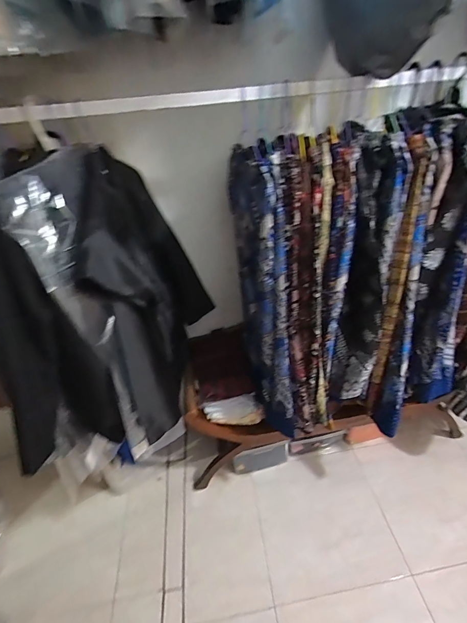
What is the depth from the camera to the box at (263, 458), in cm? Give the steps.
Opposite edges: (231, 466), (288, 451)
Physical size across the line of sight ≈ 27.7 cm
Apparent size = √((288 - 231)² + (466 - 451)²) = 59 px
Focal length ≈ 320 px
Distance from the camera = focal length × physical size / apparent size = 320 × 27.7 / 59 = 150.2 cm
